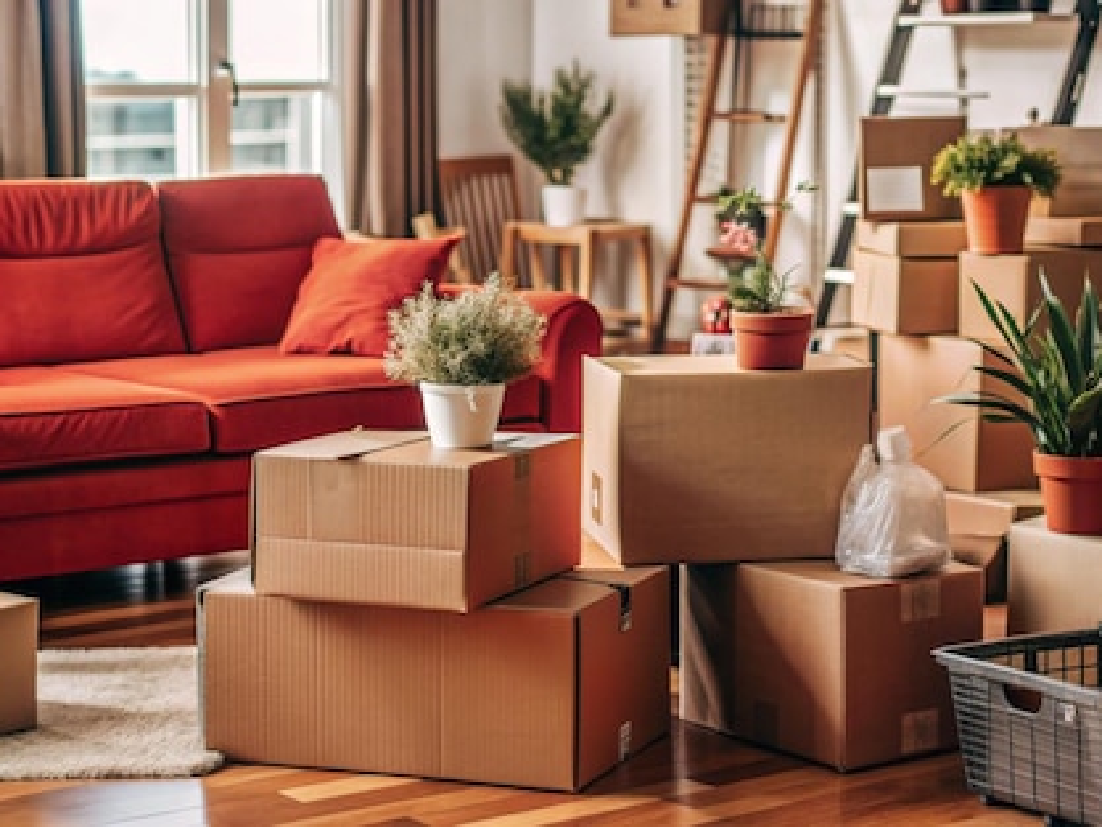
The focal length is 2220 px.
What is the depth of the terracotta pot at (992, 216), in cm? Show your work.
Edges: (959, 198), (1033, 198)
Real size ≈ 16.9 cm
Size in the image = 1033 - 959 = 74 px
Distance from the camera = focal length × real size / size in the image = 2220 × 16.9 / 74 = 507.0 cm
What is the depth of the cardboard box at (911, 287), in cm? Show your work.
Edges: (850, 290), (959, 290)
Real size ≈ 25.5 cm
Size in the image = 959 - 850 = 109 px
Distance from the camera = focal length × real size / size in the image = 2220 × 25.5 / 109 = 519.4 cm
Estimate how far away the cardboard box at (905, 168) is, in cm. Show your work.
Edges: (859, 131), (966, 131)
Real size ≈ 26.4 cm
Size in the image = 966 - 859 = 107 px
Distance from the camera = focal length × real size / size in the image = 2220 × 26.4 / 107 = 547.7 cm
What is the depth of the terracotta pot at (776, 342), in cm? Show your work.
Edges: (732, 329), (813, 329)
Real size ≈ 14.1 cm
Size in the image = 813 - 732 = 81 px
Distance from the camera = focal length × real size / size in the image = 2220 × 14.1 / 81 = 386.4 cm
